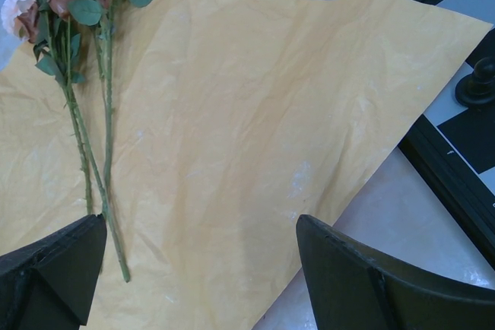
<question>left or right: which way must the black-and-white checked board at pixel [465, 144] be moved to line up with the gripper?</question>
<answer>left</answer>
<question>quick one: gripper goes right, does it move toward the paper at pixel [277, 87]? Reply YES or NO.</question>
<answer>YES</answer>
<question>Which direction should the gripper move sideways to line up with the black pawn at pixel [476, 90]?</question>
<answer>right</answer>
